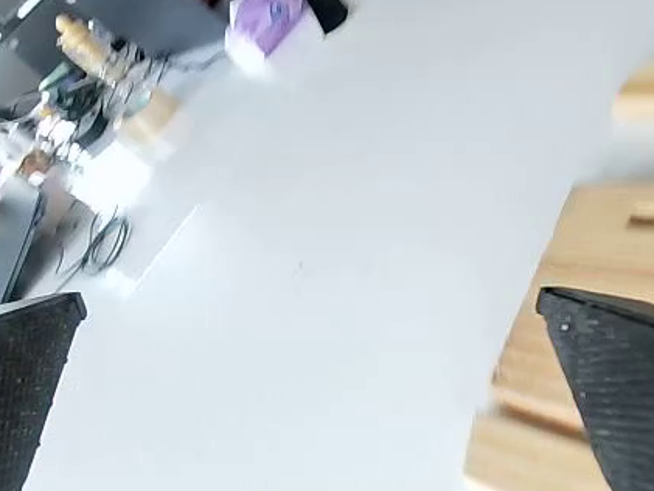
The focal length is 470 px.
Input: What's the camera's distance to pixel x=148, y=235? Round it.
Output: Close to 0.59m.
Input: Looking at this photo, what's the depth of pixel x=45, y=407? Round it.
Output: Its depth is about 0.08m.
Input: how far away is pixel x=148, y=235 from pixel x=650, y=403
Round it.
Output: My estimate is 0.59m.
Input: Report the depth value at pixel x=14, y=421. Round it.
Output: 0.07m.
